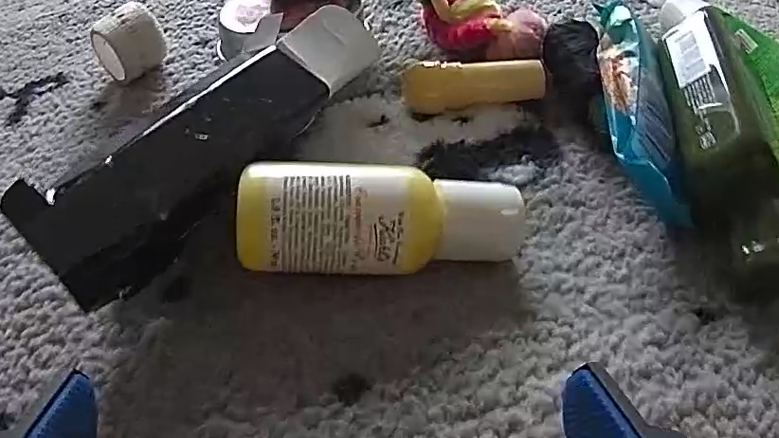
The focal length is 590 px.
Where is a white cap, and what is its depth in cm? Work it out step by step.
Location: (481, 221)
Edge pixels: (480, 182), (480, 261)
Apparent size = 261 − 182 = 79 px
True size ≈ 2.2 cm
Depth = focal length × true size / apparent size = 590 × 2.2 / 79 = 16.4 cm
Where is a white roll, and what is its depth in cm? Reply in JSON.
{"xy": [130, 41], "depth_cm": 24.9}
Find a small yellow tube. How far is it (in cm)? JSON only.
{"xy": [473, 84], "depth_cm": 21.9}
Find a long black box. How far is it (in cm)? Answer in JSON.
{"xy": [183, 159], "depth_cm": 15.6}
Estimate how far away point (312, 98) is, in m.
0.18
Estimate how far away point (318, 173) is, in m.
0.16
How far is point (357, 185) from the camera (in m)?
0.16
